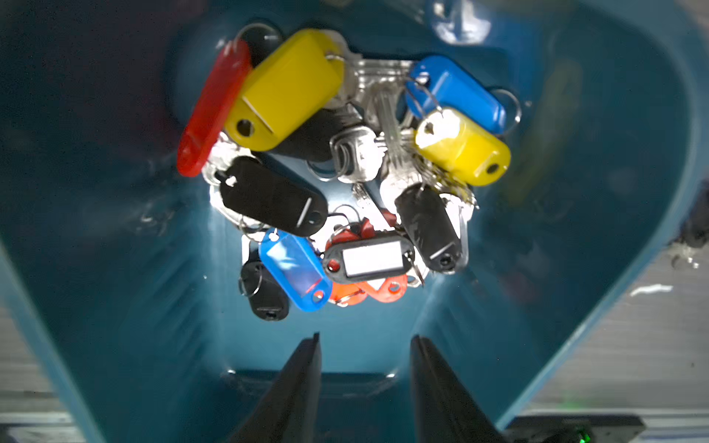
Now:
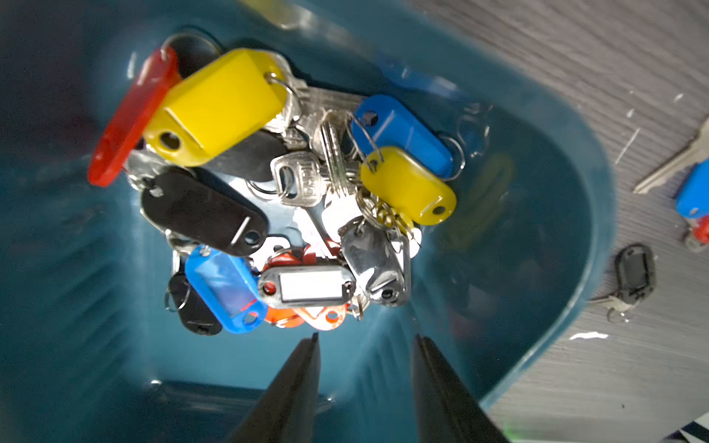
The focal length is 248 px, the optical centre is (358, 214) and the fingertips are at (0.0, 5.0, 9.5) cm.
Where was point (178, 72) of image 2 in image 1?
[249, 63]
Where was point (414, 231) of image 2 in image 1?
[469, 192]
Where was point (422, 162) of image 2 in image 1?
[476, 120]
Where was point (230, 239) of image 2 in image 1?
[296, 221]
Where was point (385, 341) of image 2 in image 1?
[444, 311]
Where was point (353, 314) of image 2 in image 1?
[412, 285]
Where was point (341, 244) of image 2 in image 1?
[397, 215]
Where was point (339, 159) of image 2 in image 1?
[394, 128]
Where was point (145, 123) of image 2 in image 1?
[225, 113]
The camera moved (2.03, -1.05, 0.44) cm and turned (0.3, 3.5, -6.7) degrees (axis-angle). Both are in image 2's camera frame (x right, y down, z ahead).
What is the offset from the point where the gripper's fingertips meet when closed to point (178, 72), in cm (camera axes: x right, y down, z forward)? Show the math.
In image 1: (249, 63)
Lens distortion: small
Corrected for the turn = (249, 63) rotated by (-0.3, -3.5, 6.7) degrees = (250, 48)
Disparity in x = 250 − 178 = 72 px
Pixels from centre = 250 − 358 = -108 px
Depth = (focal length × move right − pixels from centre × move ahead) / disparity = (248 × 2.03 − (-108) × 0.44) / 72 = (503.44 − (-47.52)) / 72 = 550.96 / 72 = 7.7 cm
Right of the camera ≈ -5.6 cm
Down from the camera ≈ -4.1 cm
Offset = (right, down, depth) − fingertips = (-5.6, -4.1, 7.7) − (0.0, 5.0, 9.5) = (-5.6, -9.1, -1.8) cm
Between the fingers? no
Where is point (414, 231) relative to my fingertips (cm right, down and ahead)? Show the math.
In image 1: (469, 192)
Lens distortion: small
Corrected for the turn = (469, 192) rotated by (-0.3, -3.5, 6.7) degrees = (453, 206)
Disparity in x = 453 − 414 = 39 px
Pixels from centre = 453 − 358 = 95 px
Depth = (focal length × move right − pixels from centre × move ahead) / disparity = (248 × 2.03 − 95 × 0.44) / 39 = (503.44 − 41.8) / 39 = 461.64 / 39 = 11.8 cm
Right of the camera = (x − centre x) × depth / focal length = (414 − 358) × 11.8 / 248 = 2.7 cm
Down from the camera = (y − centre y) × depth / focal length = (231 − 214) × 11.8 / 248 = 0.8 cm
Offset = (right, down, depth) − fingertips = (2.7, 0.8, 11.8) − (0.0, 5.0, 9.5) = (2.7, -4.2, 2.3) cm
Between the fingers? no
